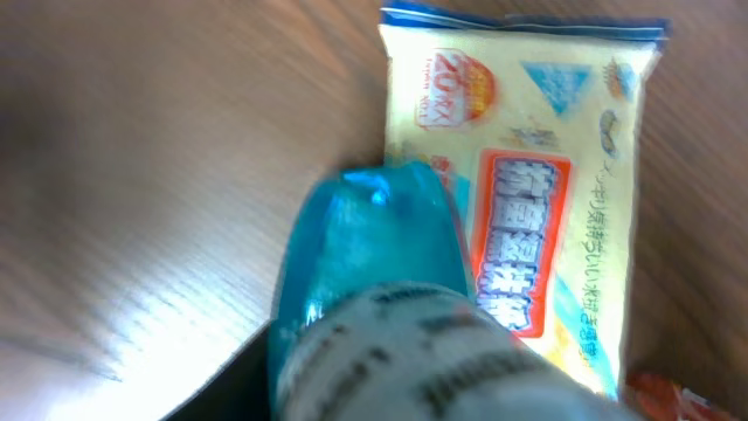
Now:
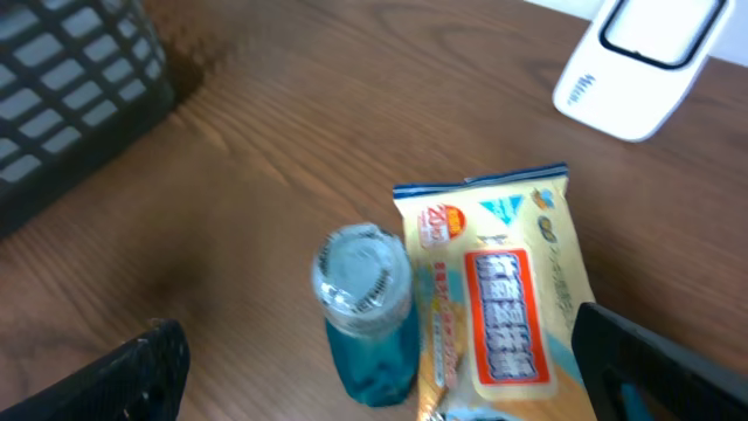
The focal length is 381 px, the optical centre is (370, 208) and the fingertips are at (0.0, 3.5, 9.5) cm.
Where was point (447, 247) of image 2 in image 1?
[458, 134]
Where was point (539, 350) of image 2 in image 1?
[542, 298]
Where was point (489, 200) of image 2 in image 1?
[540, 66]
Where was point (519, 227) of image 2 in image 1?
[574, 122]
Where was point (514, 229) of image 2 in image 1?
[566, 125]
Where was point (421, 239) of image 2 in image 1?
[418, 110]
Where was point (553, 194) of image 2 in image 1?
[634, 76]
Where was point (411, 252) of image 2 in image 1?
[399, 128]
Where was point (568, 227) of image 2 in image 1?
[635, 133]
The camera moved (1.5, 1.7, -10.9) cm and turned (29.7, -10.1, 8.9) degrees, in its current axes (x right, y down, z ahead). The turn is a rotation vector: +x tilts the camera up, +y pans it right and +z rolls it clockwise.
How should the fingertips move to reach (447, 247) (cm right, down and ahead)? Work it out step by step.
In image 1: (458, 134)
Lens distortion: small
Without the rotation = (458, 134) rotated by (-29.7, 10.1, -8.9) degrees = (540, 318)
Shift in x = 540 - 447 = 93 px
Pixels from centre = 540 - 370 = 170 px
Depth = (focal length · move right - pixels from centre · move ahead) / shift = (381 · 1.5 - 170 · (-10.9)) / 93 = (571.5 - (-1853)) / 93 = 2424.5 / 93 = 26.1 cm
Right of the camera = (x - centre x) · depth / focal length = (447 - 370) · 26.1 / 381 = 5.3 cm
Down from the camera = (y - centre y) · depth / focal length = (247 - 208) · 26.1 / 381 = 2.7 cm
From the fingertips = (right, down, depth) - fingertips = (5.3, 2.7, 26.1) - (0.0, 3.5, 9.5) = (5.3, -0.8, 16.6) cm
Would closing now pinch that exact spot? no
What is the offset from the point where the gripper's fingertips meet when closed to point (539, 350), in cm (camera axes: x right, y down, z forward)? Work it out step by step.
In image 1: (542, 298)
Lens distortion: small
Without the rotation = (542, 298) rotated by (-29.7, 10.1, -8.9) degrees = (747, 542)
Shift in x = 747 - 539 = 208 px
Pixels from centre = 747 - 370 = 377 px
Depth = (focal length · move right - pixels from centre · move ahead) / shift = (381 · 1.5 - 377 · (-10.9)) / 208 = (571.5 - (-4109.3)) / 208 = 4680.8 / 208 = 22.5 cm
Right of the camera = (x - centre x) · depth / focal length = (539 - 370) · 22.5 / 381 = 10.0 cm
Down from the camera = (y - centre y) · depth / focal length = (350 - 208) · 22.5 / 381 = 8.4 cm
From the fingertips = (right, down, depth) - fingertips = (10.0, 8.4, 22.5) - (0.0, 3.5, 9.5) = (10.0, 4.9, 13.0) cm
Would closing now pinch that exact spot? no
